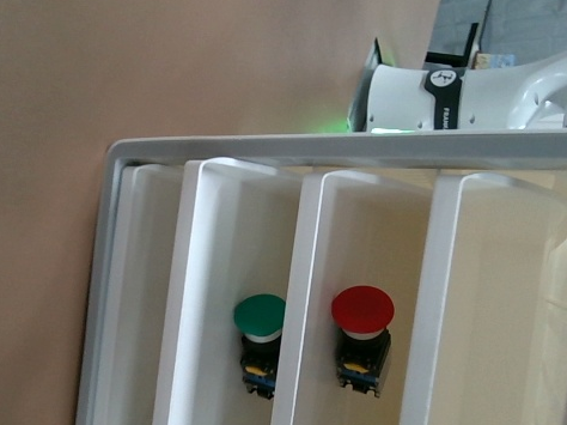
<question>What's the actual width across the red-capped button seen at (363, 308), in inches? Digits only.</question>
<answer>1.5</answer>
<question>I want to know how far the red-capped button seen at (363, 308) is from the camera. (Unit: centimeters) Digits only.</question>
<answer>28.9</answer>
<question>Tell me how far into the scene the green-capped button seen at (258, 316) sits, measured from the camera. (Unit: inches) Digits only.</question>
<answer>12.4</answer>
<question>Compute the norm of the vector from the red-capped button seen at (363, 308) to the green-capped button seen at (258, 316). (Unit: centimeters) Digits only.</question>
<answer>7.0</answer>
